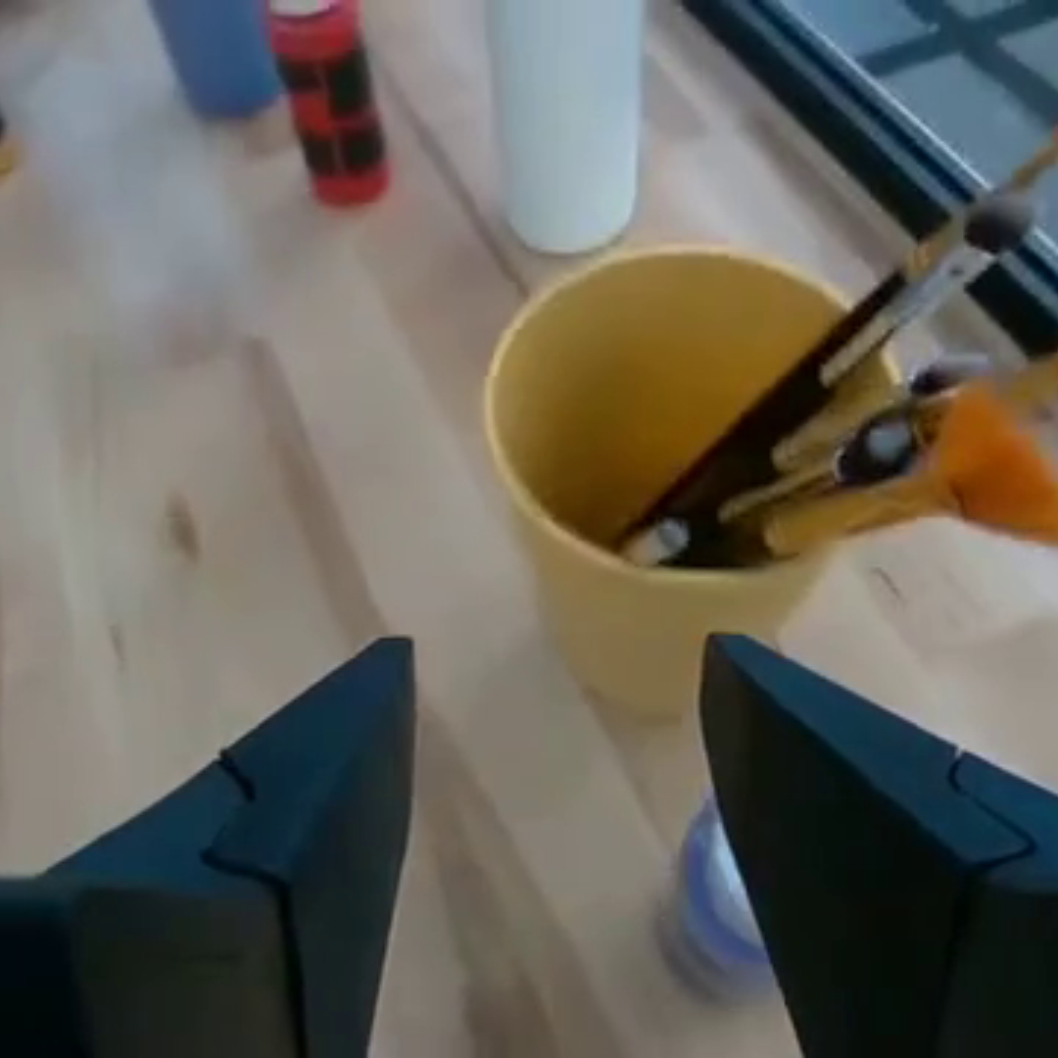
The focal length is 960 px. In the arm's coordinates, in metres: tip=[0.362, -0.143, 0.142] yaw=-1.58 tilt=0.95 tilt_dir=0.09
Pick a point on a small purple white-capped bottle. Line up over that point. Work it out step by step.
Small purple white-capped bottle: at (709, 900)
Spot straight below the gripper: (609, 937)
Gap right in the image ≈ 0.018 m
Gap up in the image ≈ -0.009 m, ignoring height (the point only appears above the landing spot because of the viewpoint)
Image right, in the arm's axes = (cos(yaw), sin(yaw)) = (cos(-1.58), sin(-1.58)) = (-0.009, -1.000)
Image up, in the arm's axes = (-sin(yaw), cos(yaw)) = (1.000, -0.009)
Move = gap right × image right + gap up × image up = 0.018 × (-0.009, -1.000) + (-0.009) × (1.000, -0.009) = (-0.009, -0.018) m
Goal = tip + move = (0.362, -0.143) + (-0.009, -0.018) = (0.353, -0.161) m
Distance to move = √((-0.009)² + (-0.018)²) = 0.02012 m
Lined up already (within 0.02 m)? 0.02012 ≥ 0.02, so no
